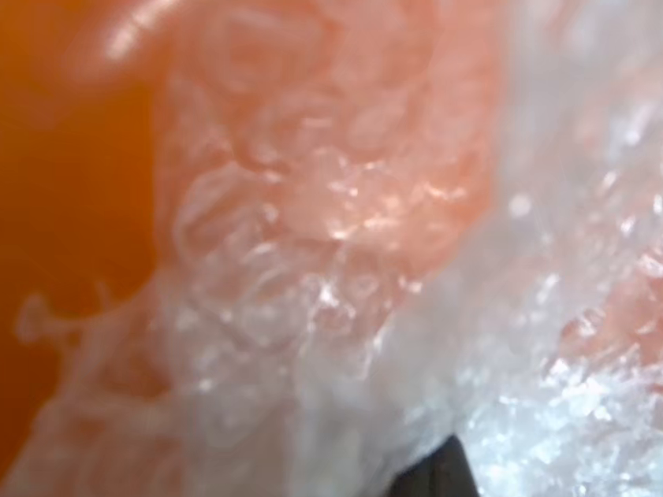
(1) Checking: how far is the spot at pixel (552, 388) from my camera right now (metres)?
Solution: 0.112 metres
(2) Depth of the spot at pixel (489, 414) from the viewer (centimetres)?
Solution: 10.5 centimetres
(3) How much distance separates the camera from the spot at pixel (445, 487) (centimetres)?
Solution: 8.2 centimetres
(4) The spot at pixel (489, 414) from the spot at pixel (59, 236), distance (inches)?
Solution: 3.1 inches
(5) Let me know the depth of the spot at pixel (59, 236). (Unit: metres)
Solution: 0.068 metres
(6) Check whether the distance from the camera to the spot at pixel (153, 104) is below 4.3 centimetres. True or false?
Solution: false
